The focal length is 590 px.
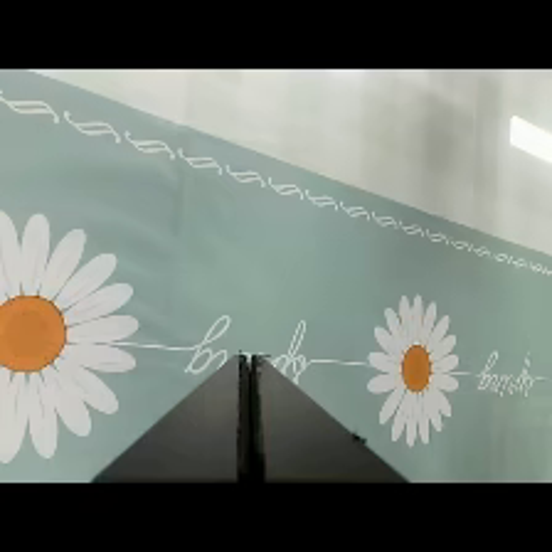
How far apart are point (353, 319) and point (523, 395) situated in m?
0.258

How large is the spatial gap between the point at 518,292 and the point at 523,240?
5.5cm

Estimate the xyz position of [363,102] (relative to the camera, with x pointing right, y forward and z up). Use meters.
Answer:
(0.083, 0.462, 0.143)

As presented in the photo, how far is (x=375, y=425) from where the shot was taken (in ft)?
1.487

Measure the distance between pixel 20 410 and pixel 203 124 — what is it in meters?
0.197

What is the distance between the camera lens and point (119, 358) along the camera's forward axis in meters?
0.326

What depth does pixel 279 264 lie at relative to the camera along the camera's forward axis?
0.401 meters

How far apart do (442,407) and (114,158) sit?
1.129 ft

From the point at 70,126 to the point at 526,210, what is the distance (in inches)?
18.90

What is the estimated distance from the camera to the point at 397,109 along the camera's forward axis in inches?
19.21

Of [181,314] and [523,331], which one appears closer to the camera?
[181,314]

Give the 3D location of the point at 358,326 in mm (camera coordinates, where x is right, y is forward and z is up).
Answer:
(76, 446, -31)

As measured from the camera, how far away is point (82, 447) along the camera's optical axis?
0.310 metres

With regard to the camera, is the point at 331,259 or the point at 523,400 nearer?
the point at 331,259

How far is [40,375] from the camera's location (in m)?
0.299

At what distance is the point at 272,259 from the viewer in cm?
39.7

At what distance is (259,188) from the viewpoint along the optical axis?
39.3 cm

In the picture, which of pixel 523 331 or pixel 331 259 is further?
pixel 523 331

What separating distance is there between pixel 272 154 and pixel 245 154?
0.077 feet

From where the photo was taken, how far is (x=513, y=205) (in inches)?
23.51

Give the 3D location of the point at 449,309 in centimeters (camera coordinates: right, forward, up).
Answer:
(16.9, 52.0, -2.1)
